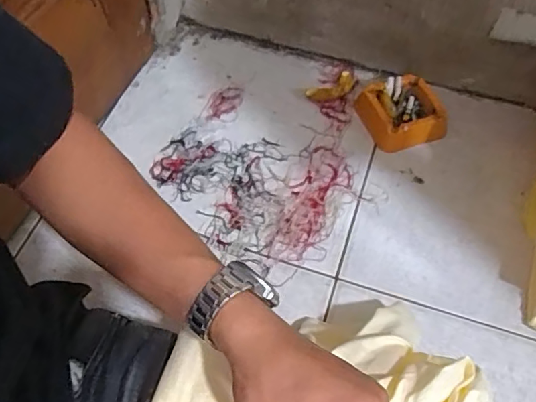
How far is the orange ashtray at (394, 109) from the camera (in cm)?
78.2
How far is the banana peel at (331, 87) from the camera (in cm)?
82.0
